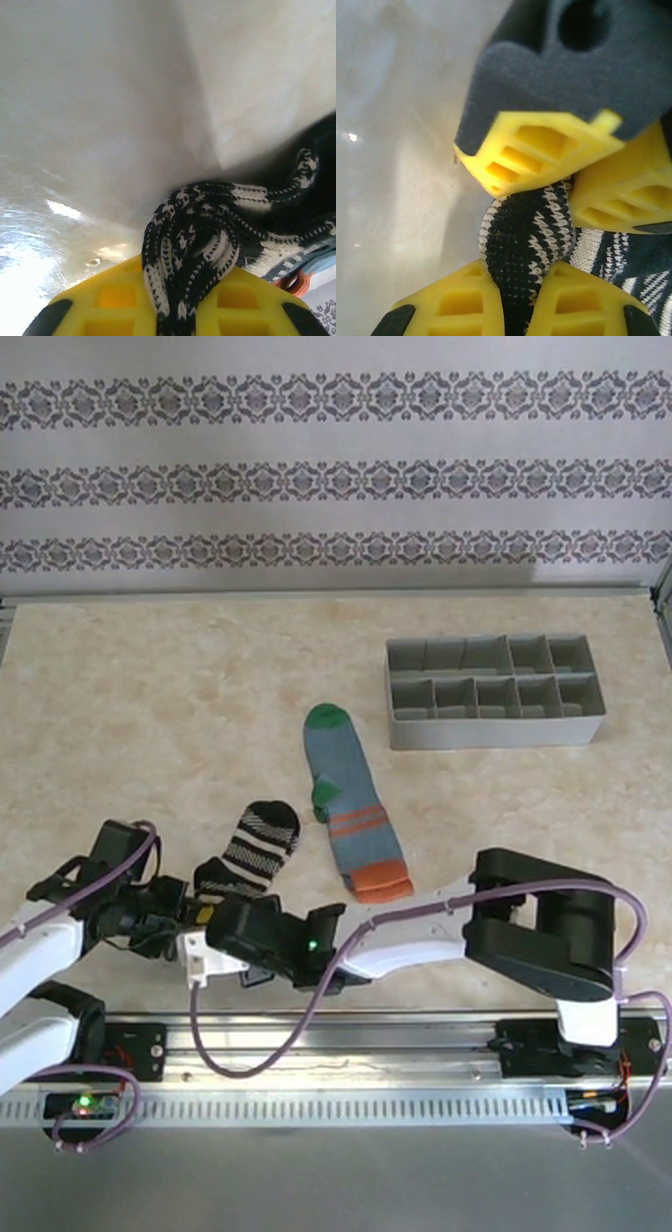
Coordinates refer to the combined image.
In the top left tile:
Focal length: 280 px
> Is the tool tip left of the grey-blue sock at (x=329, y=260)?
Yes.
> Quick check: fingertips to the grey-blue sock at (x=329, y=260), along the approach axis, how far? Measure in millimetres. No need to be exact. Spell it out.
One hundred twenty-four millimetres.
